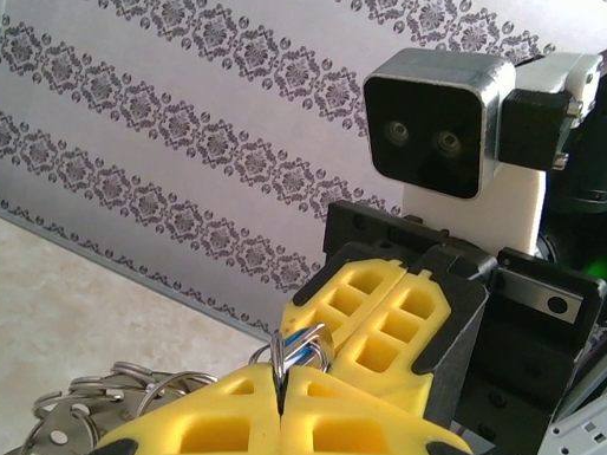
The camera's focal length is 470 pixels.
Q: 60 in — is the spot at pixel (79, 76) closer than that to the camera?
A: yes
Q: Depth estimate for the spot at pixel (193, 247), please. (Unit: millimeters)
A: roughly 709 mm
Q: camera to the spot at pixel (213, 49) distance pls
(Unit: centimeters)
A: roughly 60.0 cm
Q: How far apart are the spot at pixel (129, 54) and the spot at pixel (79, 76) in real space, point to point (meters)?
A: roughly 0.080 m
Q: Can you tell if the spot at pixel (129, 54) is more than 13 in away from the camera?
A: yes
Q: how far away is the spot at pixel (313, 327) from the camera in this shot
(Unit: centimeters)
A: roughly 12.9 cm
